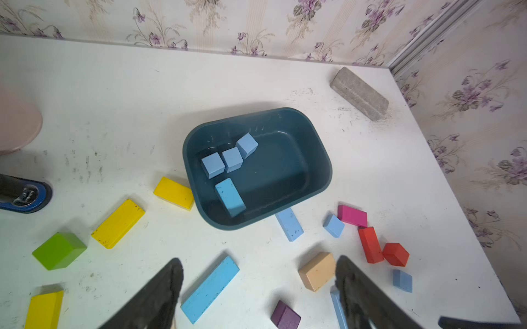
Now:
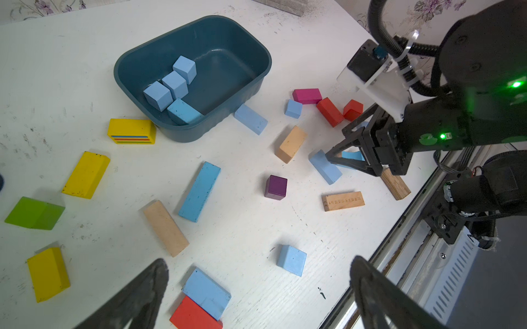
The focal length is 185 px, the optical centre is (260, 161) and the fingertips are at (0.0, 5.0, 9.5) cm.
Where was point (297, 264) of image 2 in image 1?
out of view
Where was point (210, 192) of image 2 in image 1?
[219, 294]
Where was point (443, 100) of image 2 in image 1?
out of view
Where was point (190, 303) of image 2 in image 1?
out of view
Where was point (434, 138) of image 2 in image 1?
out of view
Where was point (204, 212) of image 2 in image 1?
[206, 315]
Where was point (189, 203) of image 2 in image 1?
[195, 299]
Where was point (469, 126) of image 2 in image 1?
out of view
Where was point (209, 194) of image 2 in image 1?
[218, 296]
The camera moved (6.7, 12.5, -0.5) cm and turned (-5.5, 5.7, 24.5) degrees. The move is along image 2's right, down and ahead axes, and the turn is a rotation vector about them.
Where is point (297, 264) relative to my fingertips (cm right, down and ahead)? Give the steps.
Match in image 1: out of view, so can't triangulate
Depth ≈ 26.1 cm
Right of the camera ≈ 5.2 cm
Down from the camera ≈ 13.5 cm
From the fingertips = (right, down, depth) − fingertips = (5.2, 13.5, 26.1) − (0.0, 5.0, 9.5) = (5.2, 8.5, 16.6) cm
Between the fingers? no
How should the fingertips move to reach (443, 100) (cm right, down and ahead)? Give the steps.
Match in image 1: out of view, so can't triangulate
Depth ≈ 18.7 cm
Right of the camera ≈ 18.6 cm
Down from the camera ≈ -5.8 cm
From the fingertips = (right, down, depth) − fingertips = (18.6, -5.8, 18.7) − (0.0, 5.0, 9.5) = (18.6, -10.8, 9.2) cm
Between the fingers? no
